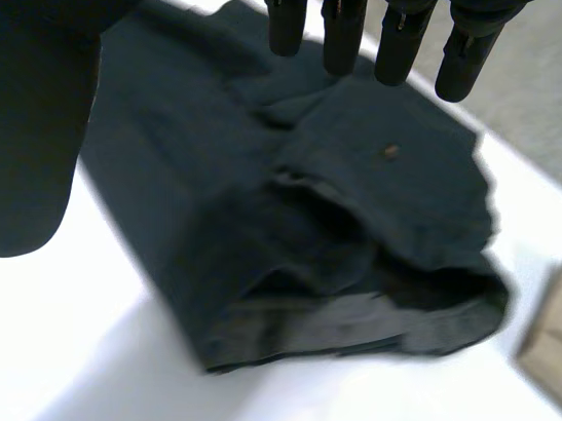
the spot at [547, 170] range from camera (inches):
26.1
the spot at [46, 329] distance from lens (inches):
9.1
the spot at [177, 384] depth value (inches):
9.4
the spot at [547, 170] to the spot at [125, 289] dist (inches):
26.6
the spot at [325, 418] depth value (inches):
10.4
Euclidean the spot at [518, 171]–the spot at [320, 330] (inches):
19.0
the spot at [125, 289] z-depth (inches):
10.3
